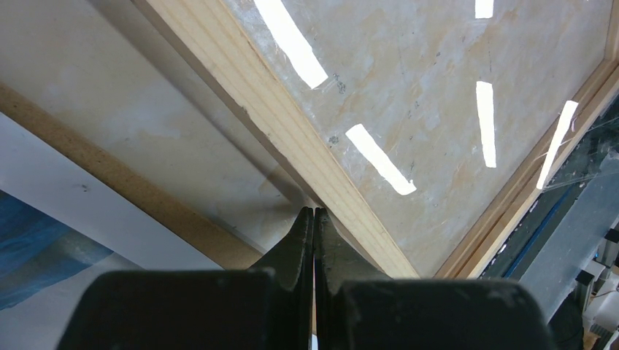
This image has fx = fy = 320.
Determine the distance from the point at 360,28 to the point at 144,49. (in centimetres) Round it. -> 9 centimetres
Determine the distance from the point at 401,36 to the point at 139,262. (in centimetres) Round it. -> 15 centimetres
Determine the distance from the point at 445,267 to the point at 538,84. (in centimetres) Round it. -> 17 centimetres
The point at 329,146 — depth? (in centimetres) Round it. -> 15 centimetres
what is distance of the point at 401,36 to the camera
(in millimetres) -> 149 millimetres
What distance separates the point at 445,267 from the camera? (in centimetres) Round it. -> 28 centimetres
